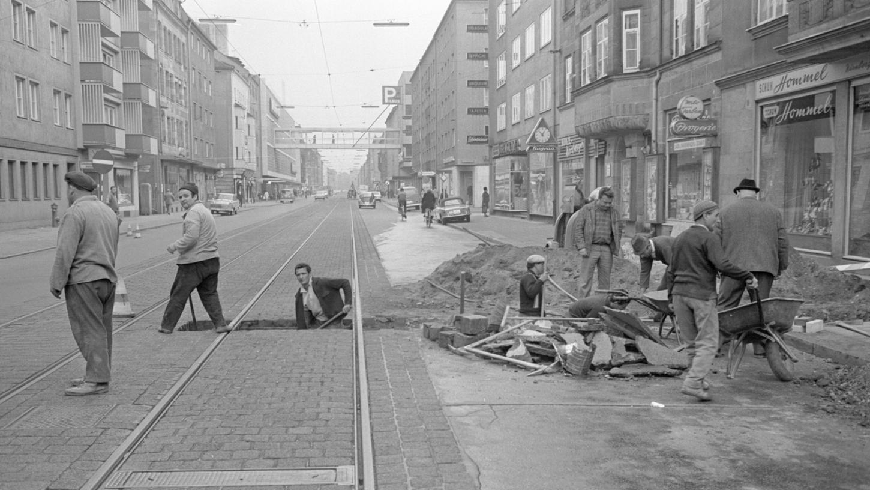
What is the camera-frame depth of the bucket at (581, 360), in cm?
738.3
